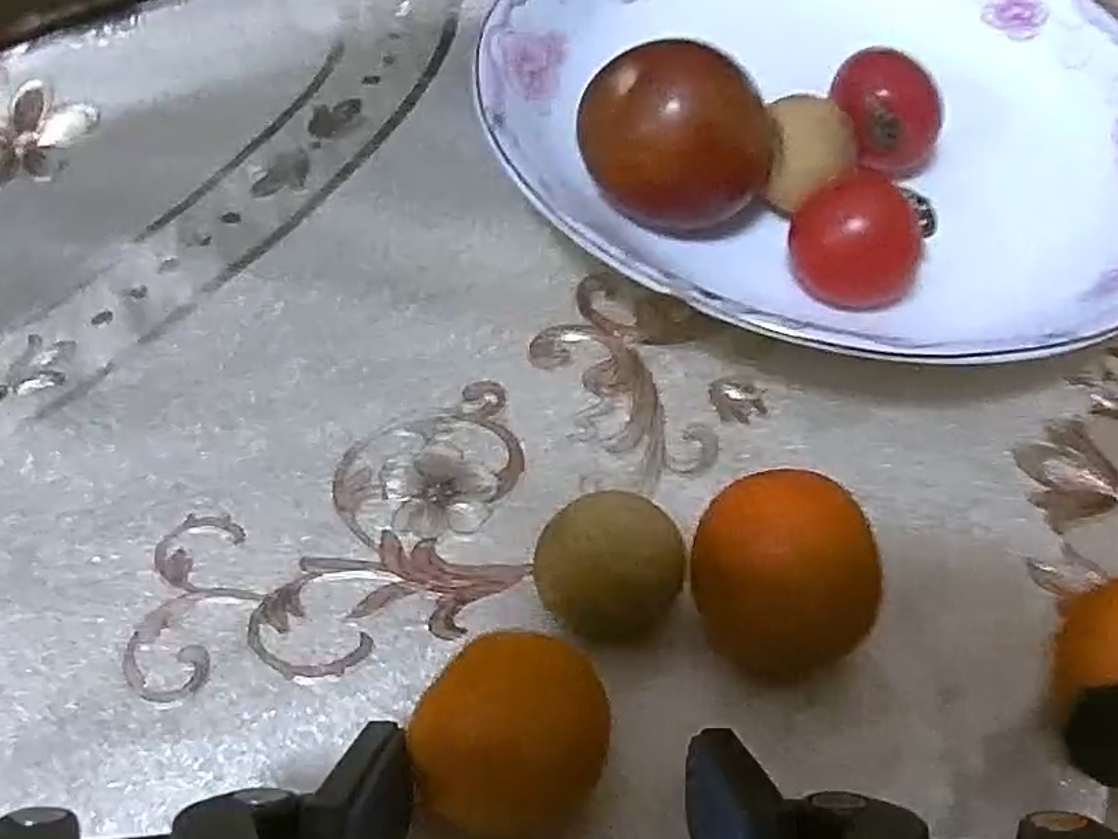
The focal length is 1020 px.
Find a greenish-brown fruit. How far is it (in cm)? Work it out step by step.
Pixel: (609, 567)
Edges: (557, 512), (664, 620)
Apparent size = √((664 - 557)² + (620 - 512)²) = 152 px
Actual size ≈ 2.6 cm
Distance from the camera = focal length × actual size / apparent size = 1020 × 2.6 / 152 = 17.4 cm
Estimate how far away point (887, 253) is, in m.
0.194
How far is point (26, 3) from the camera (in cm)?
26.0
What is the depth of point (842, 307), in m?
0.204
